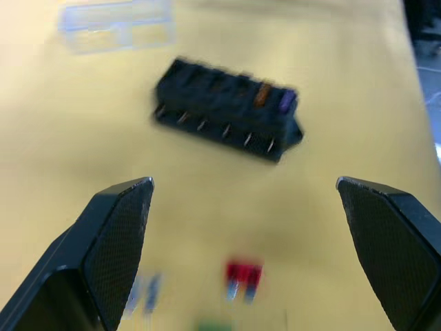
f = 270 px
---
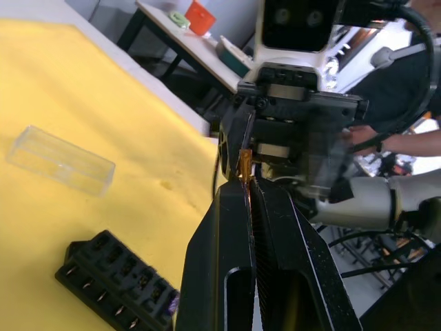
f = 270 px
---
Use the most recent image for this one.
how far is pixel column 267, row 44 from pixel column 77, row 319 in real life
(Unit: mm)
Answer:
224 mm.
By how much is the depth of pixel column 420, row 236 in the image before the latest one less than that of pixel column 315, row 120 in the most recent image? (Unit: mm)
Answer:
90 mm.
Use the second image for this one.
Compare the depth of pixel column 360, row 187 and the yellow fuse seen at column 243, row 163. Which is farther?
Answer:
Pixel column 360, row 187.
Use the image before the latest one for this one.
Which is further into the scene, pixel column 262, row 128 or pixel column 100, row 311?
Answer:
Pixel column 262, row 128.
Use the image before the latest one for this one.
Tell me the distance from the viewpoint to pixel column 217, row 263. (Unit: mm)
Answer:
143 mm.
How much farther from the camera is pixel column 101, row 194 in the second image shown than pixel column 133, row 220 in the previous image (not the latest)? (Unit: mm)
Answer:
194 mm.
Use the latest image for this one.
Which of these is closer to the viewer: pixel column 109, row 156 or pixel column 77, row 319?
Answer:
Pixel column 77, row 319.
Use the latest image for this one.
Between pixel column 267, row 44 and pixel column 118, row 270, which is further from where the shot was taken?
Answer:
Pixel column 118, row 270.
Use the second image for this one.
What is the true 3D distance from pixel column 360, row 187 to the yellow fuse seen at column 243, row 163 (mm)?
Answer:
274 mm.
